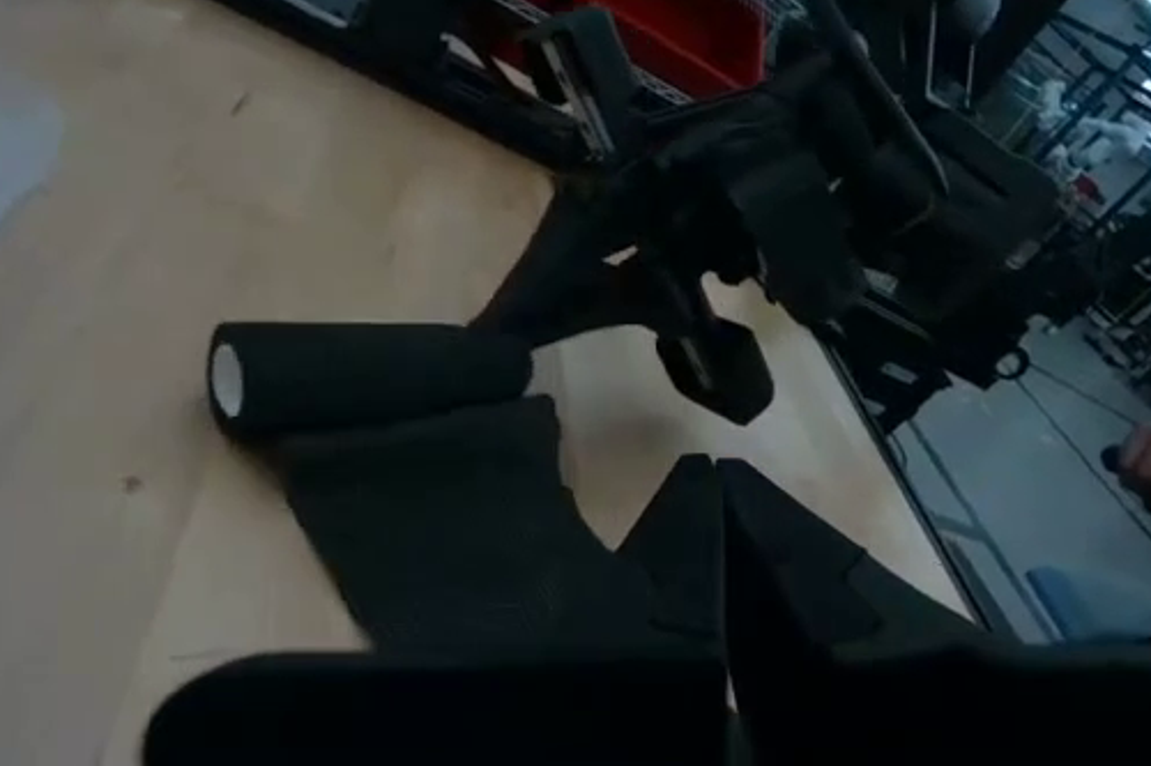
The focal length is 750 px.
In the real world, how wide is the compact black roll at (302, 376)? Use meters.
0.034 meters.
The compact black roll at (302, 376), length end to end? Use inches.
4.3 inches.
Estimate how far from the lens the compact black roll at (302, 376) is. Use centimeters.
23.1 centimeters.
